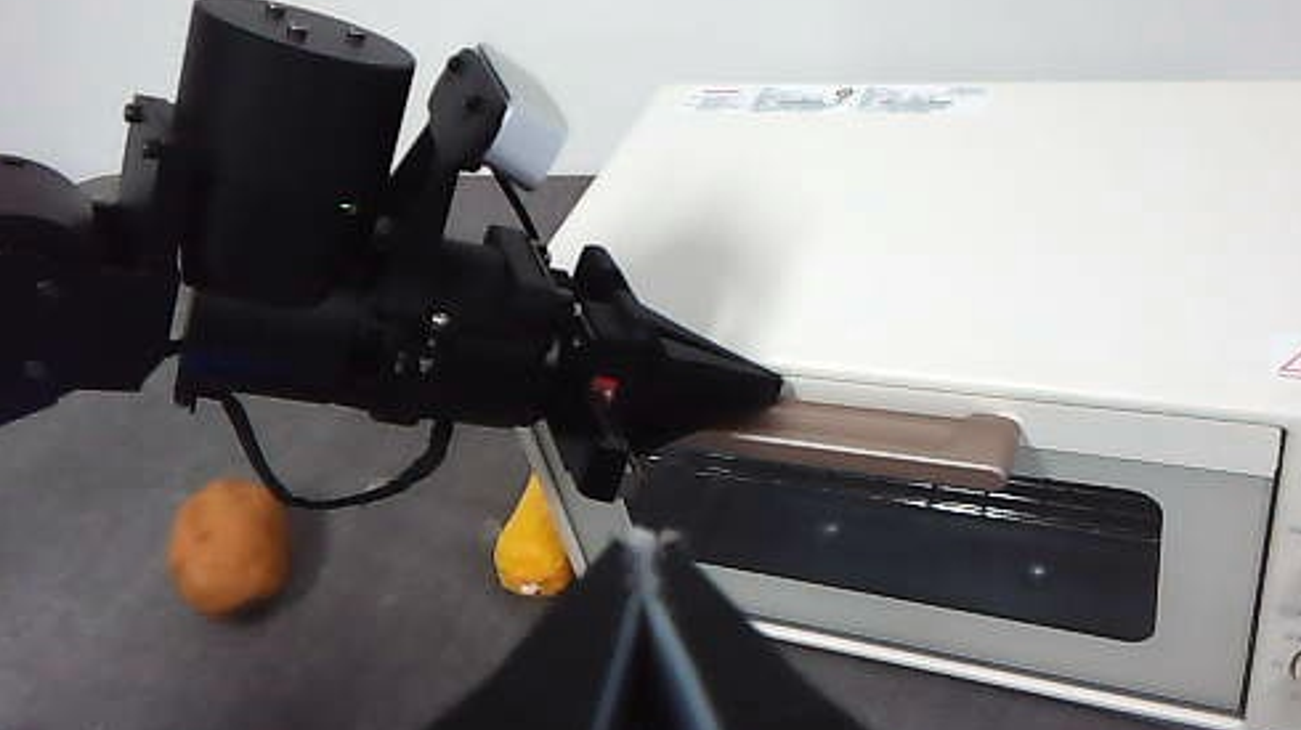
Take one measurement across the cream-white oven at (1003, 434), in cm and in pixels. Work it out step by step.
Real span ≈ 26.8 cm
Opposite edges: (1003, 86), (1003, 683)
Span in the image = 683 - 86 = 597 px
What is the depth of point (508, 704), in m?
0.092
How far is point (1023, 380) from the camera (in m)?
0.407
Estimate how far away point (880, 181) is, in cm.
51.8
